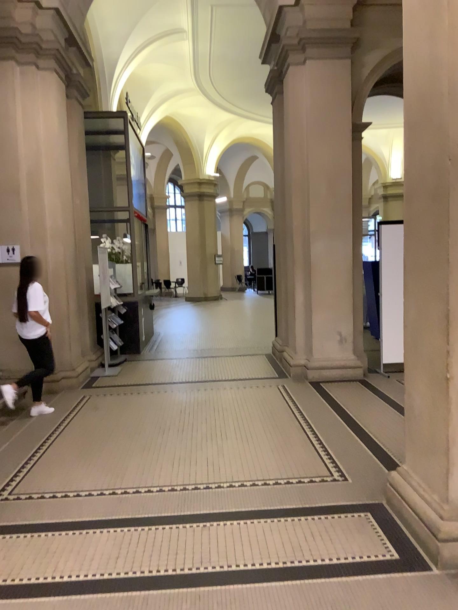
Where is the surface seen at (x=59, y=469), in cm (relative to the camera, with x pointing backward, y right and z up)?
(-385, -129, -126)

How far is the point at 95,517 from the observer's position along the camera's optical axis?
312cm

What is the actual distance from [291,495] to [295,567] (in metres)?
0.76

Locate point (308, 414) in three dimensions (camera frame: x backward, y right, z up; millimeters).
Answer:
(-4895, 750, -1076)

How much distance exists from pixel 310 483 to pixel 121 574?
1.45 metres

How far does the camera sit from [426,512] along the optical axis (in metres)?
2.64

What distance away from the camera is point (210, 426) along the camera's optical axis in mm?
4684

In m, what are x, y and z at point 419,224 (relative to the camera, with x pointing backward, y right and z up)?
(-2.69, 1.01, 0.42)

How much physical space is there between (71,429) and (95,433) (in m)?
0.30

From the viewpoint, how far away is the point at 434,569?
249 cm

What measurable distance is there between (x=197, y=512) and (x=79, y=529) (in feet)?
2.32

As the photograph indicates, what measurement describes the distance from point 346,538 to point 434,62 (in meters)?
2.51

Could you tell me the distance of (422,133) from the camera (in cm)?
257

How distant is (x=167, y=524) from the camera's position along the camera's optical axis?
3.01 metres

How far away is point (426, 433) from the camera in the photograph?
2.73 metres

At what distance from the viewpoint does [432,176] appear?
2592 mm

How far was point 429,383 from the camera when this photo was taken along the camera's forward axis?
8.91 feet
